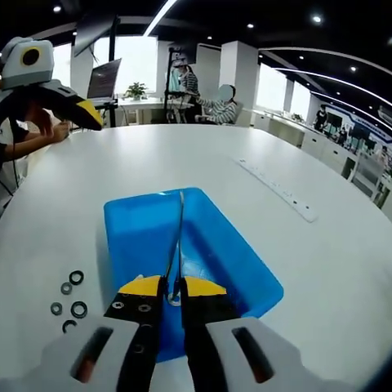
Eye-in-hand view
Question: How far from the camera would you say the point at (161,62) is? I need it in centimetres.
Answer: 321.5cm

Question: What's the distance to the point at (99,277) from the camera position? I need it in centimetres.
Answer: 14.9cm

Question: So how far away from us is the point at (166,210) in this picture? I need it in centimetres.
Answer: 21.5cm

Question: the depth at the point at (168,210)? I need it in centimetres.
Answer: 21.7cm

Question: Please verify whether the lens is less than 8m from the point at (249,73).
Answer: yes

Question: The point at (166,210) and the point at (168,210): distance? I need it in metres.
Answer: 0.003m

